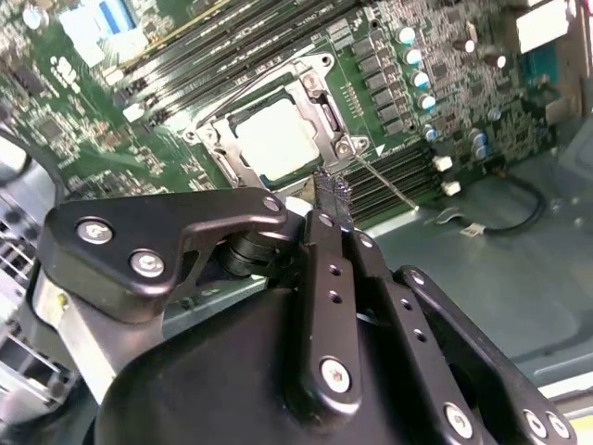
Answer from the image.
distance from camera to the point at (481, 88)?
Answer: 0.221 m
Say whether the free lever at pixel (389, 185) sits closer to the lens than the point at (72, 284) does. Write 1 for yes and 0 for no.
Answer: 0
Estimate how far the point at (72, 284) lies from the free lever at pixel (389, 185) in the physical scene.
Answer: 0.214 m
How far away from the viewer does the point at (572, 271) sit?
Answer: 0.175 m
